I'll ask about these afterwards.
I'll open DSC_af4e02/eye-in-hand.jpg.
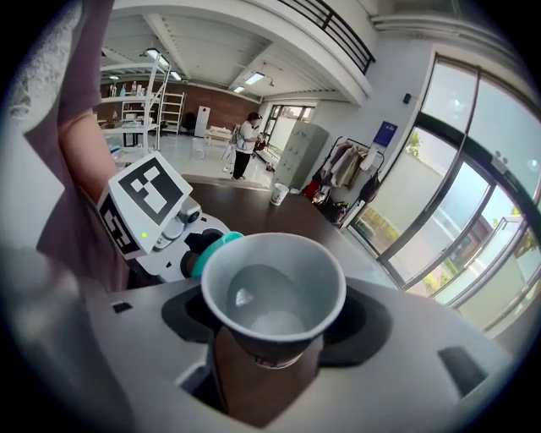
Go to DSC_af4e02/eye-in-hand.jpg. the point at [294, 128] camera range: 292 centimeters
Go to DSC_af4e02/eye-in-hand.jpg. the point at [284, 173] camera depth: 324 centimeters
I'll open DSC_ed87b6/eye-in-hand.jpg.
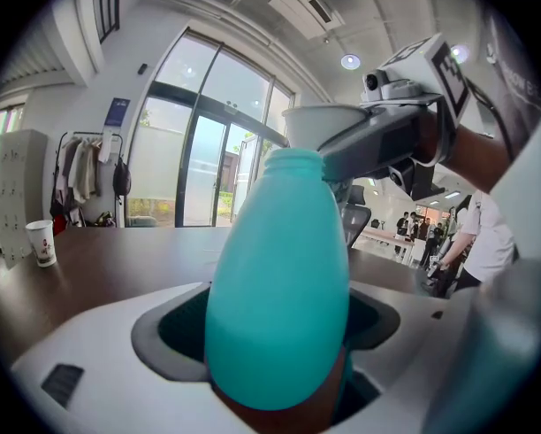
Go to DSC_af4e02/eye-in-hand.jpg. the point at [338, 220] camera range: 209 centimeters
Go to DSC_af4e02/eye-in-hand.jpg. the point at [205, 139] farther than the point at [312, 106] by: 195 centimeters
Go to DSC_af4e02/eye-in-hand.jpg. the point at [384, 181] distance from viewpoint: 185 centimeters
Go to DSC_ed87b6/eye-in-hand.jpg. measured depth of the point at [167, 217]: 206 centimeters
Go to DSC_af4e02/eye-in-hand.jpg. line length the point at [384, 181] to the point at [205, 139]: 674 centimeters
